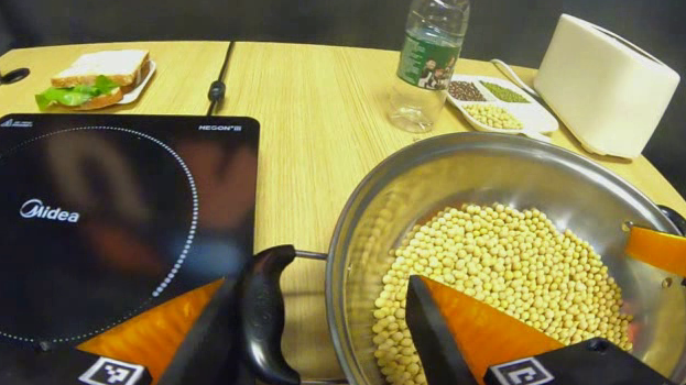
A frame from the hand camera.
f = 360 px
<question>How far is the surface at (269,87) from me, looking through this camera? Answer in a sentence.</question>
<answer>Measured from the camera, the surface at (269,87) is 408 millimetres away.</answer>
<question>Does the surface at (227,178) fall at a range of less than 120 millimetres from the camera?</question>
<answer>no</answer>
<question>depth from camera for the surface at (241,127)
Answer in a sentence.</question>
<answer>The distance from the camera to the surface at (241,127) is 262 millimetres.</answer>
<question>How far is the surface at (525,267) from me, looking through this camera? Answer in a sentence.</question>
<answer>The photo places the surface at (525,267) at a depth of 234 millimetres.</answer>
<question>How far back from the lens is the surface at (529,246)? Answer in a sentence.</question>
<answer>In this image, the depth of the surface at (529,246) is roughly 247 millimetres.</answer>
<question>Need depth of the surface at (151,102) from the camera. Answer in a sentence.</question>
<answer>Looking through the camera, the surface at (151,102) is about 348 millimetres away.</answer>
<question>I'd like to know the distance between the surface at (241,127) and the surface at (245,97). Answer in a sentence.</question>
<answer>The surface at (241,127) and the surface at (245,97) sit about 141 millimetres from each other.</answer>
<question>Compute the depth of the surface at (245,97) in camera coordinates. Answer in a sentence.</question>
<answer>The surface at (245,97) is at a depth of 382 millimetres.</answer>
